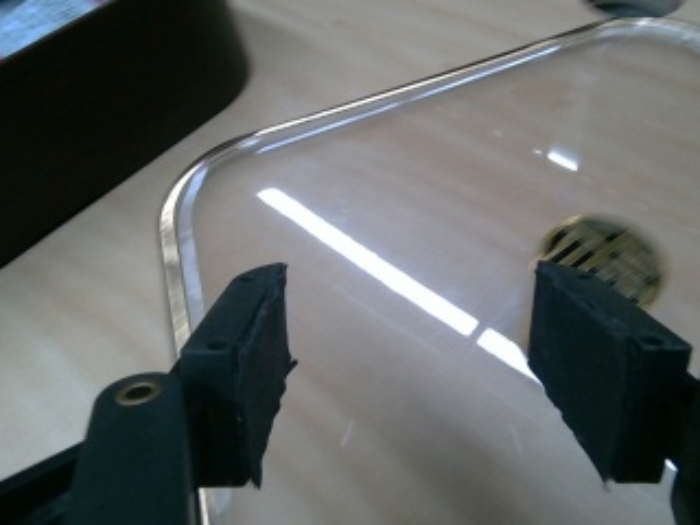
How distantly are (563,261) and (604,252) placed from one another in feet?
0.05

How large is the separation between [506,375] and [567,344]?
2.44 inches

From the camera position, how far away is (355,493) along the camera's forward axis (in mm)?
132

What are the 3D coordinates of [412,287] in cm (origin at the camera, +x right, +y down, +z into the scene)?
(2.2, 0.9, 16.4)

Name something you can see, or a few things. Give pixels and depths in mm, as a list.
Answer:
- small brass knob (602,250): 162 mm

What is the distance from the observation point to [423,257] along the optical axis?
6.73 inches

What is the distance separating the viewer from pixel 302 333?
161mm

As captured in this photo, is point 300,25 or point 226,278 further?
point 300,25

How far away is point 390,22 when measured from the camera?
0.26m

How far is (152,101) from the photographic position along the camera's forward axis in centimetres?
20.7

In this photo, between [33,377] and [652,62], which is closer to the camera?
[33,377]

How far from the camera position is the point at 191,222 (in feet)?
0.65

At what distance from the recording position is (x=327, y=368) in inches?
6.03

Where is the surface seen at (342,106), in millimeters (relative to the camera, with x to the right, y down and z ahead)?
(-3, -73, 223)

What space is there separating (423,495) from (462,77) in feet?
0.60

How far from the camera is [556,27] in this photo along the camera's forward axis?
237 mm

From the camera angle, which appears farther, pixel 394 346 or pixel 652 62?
pixel 652 62

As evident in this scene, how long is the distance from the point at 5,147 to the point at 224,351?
0.525ft
